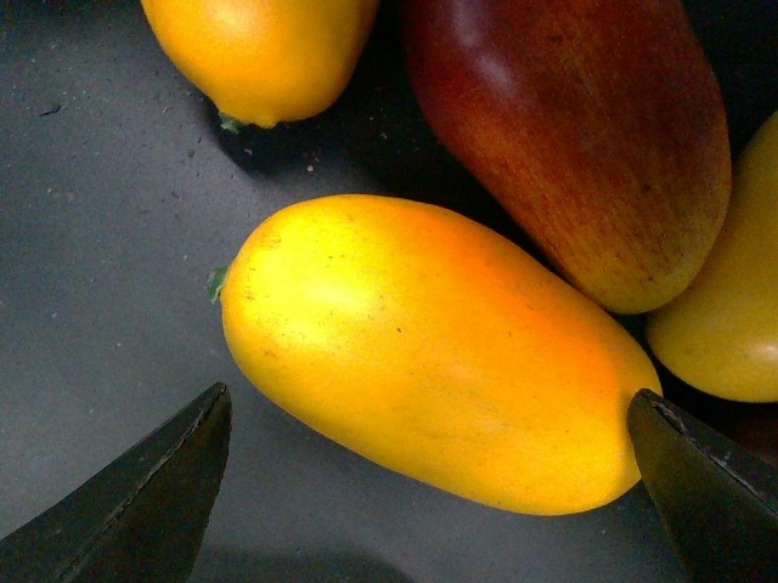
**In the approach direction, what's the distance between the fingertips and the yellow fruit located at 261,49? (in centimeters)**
3.0 cm

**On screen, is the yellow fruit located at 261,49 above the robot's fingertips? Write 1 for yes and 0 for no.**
1

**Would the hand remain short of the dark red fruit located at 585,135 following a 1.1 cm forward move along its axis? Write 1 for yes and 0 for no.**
1

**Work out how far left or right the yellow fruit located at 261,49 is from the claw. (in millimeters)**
left by 33 mm

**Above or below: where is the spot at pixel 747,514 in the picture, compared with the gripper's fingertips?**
below

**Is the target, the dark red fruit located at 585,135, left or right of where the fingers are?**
right

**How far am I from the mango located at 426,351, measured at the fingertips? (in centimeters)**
1.6 cm

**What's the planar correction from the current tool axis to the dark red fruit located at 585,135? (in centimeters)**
right by 3.0 cm; up by 5.0 cm

